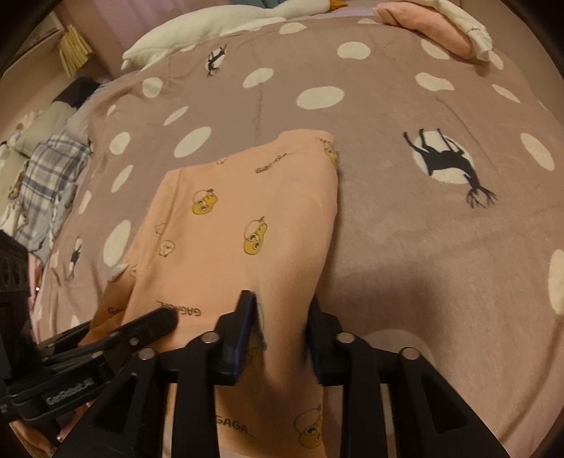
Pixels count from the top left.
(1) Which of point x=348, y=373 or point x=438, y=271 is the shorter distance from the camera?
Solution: point x=348, y=373
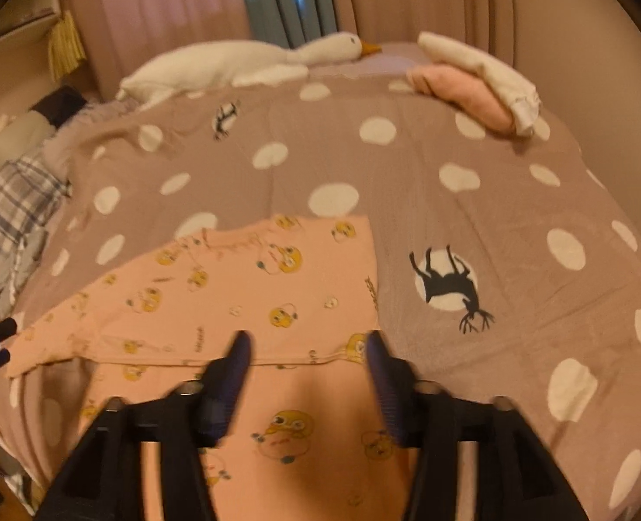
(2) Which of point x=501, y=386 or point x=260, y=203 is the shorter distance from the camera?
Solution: point x=501, y=386
